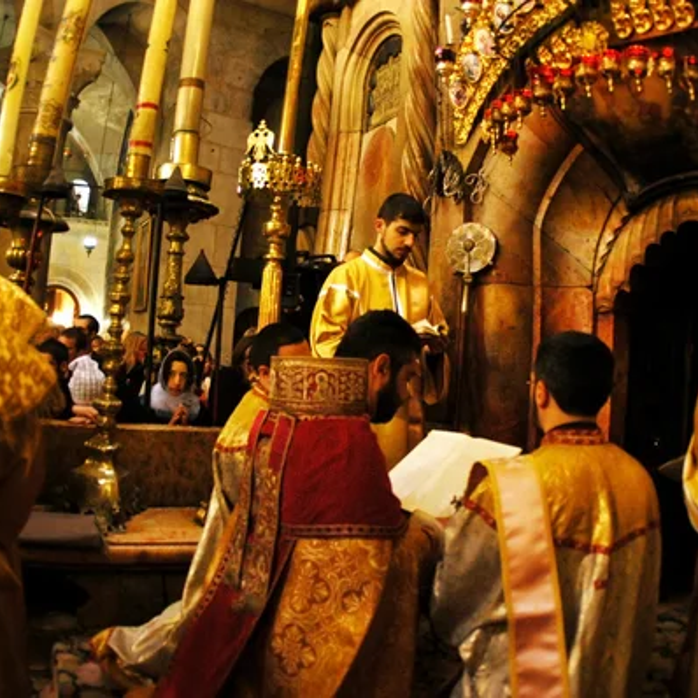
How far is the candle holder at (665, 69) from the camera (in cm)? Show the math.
Endpoints: (669, 46), (669, 91)
True size ≈ 25.5 cm
Size in pixels = 91 − 46 = 45 px
Focal length ≈ 900 px
Distance from the camera = focal length × true size ÷ size in pixels = 900 × 25.5 ÷ 45 = 510.0 cm
